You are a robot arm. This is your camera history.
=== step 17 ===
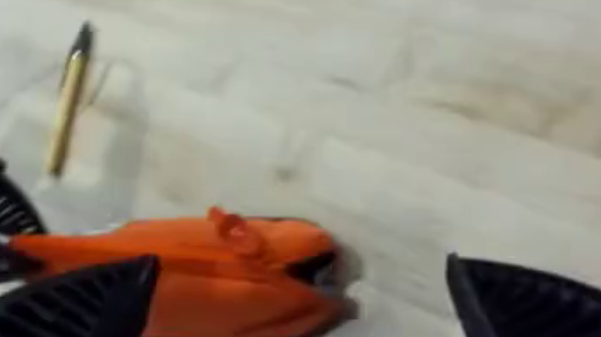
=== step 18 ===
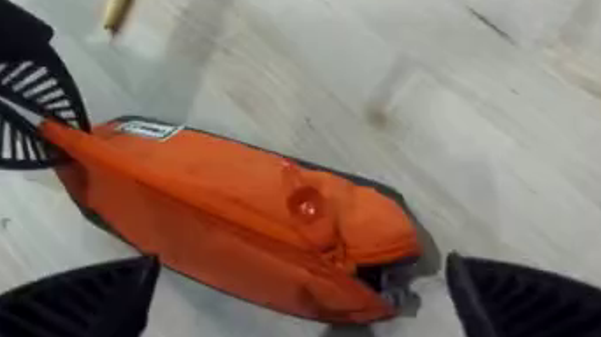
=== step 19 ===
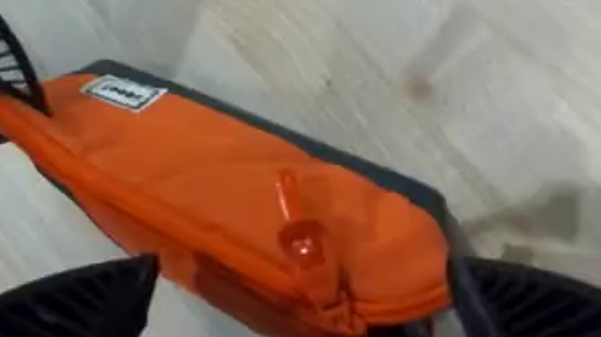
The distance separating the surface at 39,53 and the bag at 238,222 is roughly 21.4 centimeters.
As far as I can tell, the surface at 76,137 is 26.6 centimeters from the camera.
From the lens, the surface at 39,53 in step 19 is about 38.2 centimeters away.
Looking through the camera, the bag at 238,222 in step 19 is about 23.7 centimeters away.
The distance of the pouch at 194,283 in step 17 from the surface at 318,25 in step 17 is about 24.4 centimeters.
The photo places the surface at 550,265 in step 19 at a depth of 27.6 centimeters.
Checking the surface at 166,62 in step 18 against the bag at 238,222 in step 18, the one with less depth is the bag at 238,222 in step 18.
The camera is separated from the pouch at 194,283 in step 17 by 38.2 centimeters.
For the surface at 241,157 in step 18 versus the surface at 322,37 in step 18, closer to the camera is the surface at 241,157 in step 18.
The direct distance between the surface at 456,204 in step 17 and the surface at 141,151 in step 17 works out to 25.8 centimeters.
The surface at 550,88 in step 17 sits 44.3 centimeters from the camera.
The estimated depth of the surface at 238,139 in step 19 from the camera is 27.6 centimeters.
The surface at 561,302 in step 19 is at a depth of 14.8 centimeters.
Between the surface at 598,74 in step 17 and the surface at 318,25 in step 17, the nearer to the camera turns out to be the surface at 598,74 in step 17.
